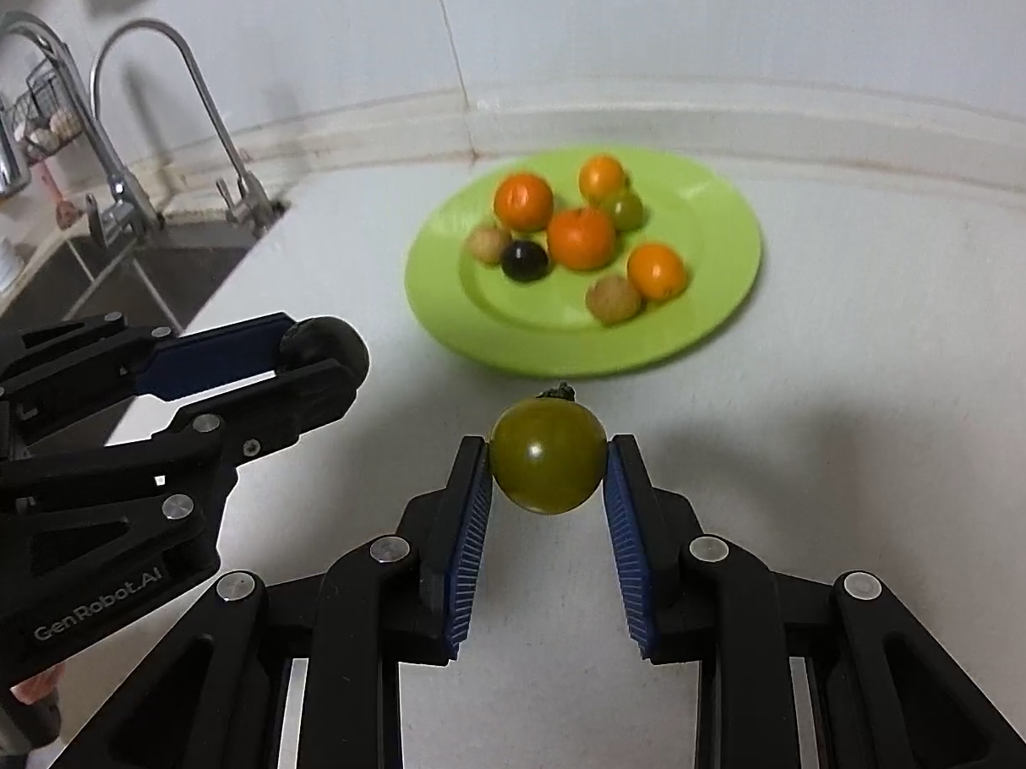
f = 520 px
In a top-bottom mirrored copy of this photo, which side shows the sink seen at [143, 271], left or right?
left
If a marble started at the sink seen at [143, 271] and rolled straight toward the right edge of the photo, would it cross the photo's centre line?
yes
